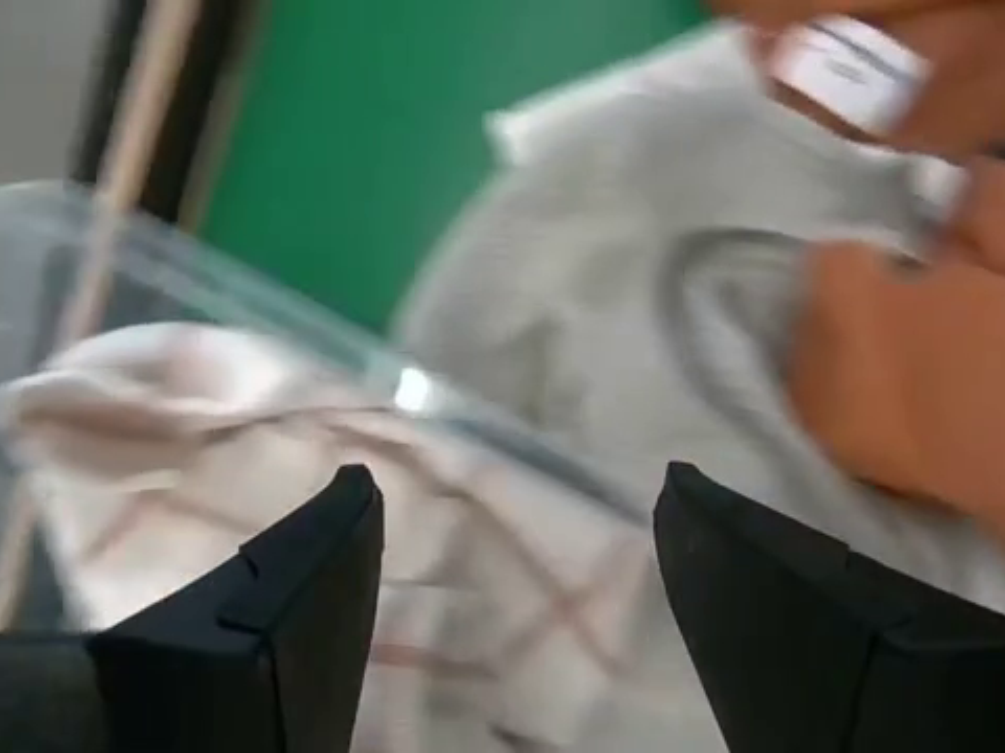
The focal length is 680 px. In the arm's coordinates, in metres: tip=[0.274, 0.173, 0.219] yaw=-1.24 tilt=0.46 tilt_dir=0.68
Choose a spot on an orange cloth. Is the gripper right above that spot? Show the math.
Orange cloth: at (953, 369)
Going straight down, the gripper lands at: (553, 459)
Gap right in the picture ≈ 0.129 m
Gap up in the picture ≈ 0.032 m
Picture right, in the arm's axes = (cos(yaw), sin(yaw)) = (cos(-1.24), sin(-1.24)) = (0.325, -0.946)
Picture up, in the arm's axes = (-sin(yaw), cos(yaw)) = (0.946, 0.325)
Move = gap right · picture right + gap up · picture up = 0.129 · (0.325, -0.946) + 0.032 · (0.946, 0.325) = (0.072, -0.112) m
New position = tip + move = (0.274, 0.173) + (0.072, -0.112) = (0.346, 0.061) m
Length of the move = √(0.072² + (-0.112)²) = 0.133 m
Lined up (within 0.02 m)? 0.133 ≥ 0.02, so no
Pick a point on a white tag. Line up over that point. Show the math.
White tag: at (840, 61)
Going straight down, the gripper lands at: (553, 459)
Gap right in the picture ≈ 0.121 m
Gap up in the picture ≈ 0.166 m
Picture right, in the arm's axes = (cos(yaw), sin(yaw)) = (cos(-1.24), sin(-1.24)) = (0.325, -0.946)
Picture up, in the arm's axes = (-sin(yaw), cos(yaw)) = (0.946, 0.325)
Move = gap right · picture right + gap up · picture up = 0.121 · (0.325, -0.946) + 0.166 · (0.946, 0.325) = (0.196, -0.061) m
New position = tip + move = (0.274, 0.173) + (0.196, -0.061) = (0.470, 0.112) m
Length of the move = √(0.196² + (-0.061)²) = 0.205 m
Lined up already (within 0.02 m)? 0.205 ≥ 0.02, so no
